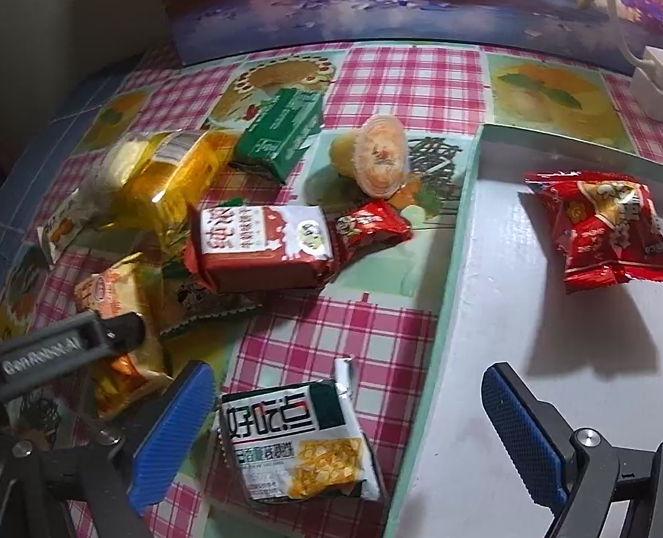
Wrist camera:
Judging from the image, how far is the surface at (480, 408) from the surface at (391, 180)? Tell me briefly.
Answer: I'd say 133mm.
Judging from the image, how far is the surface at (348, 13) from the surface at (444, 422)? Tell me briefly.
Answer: I'd say 348mm.
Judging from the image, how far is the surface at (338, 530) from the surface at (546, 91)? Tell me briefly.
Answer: I'd say 327mm.
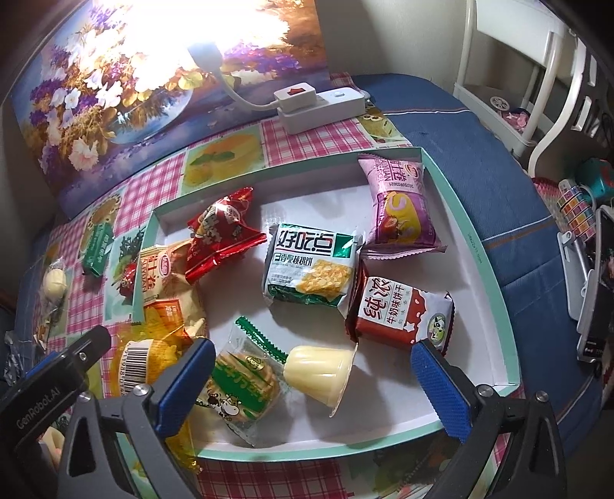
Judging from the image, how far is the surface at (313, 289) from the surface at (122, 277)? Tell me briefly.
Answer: I'd say 239mm.
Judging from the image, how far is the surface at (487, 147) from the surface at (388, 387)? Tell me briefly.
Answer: I'd say 331mm.
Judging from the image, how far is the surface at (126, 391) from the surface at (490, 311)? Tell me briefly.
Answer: I'd say 265mm.
